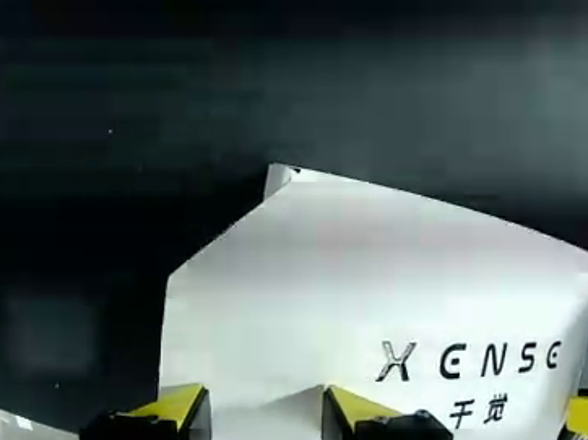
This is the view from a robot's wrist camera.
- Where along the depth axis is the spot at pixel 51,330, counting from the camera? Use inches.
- 5.5 in
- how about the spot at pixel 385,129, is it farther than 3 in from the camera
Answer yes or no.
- yes
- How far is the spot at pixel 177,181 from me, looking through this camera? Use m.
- 0.142 m
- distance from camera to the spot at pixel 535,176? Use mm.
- 177 mm
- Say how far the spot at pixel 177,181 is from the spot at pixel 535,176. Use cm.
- 20.6 cm
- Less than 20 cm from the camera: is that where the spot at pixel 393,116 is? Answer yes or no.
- yes
